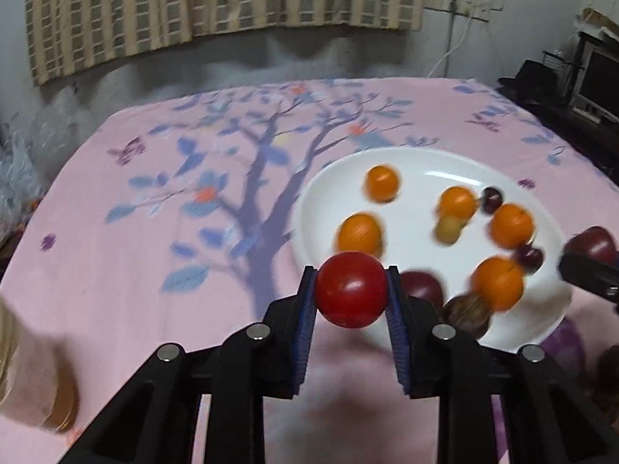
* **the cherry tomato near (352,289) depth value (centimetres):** 10.3
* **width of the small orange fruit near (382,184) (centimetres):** 3.4
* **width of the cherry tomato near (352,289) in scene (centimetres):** 2.7
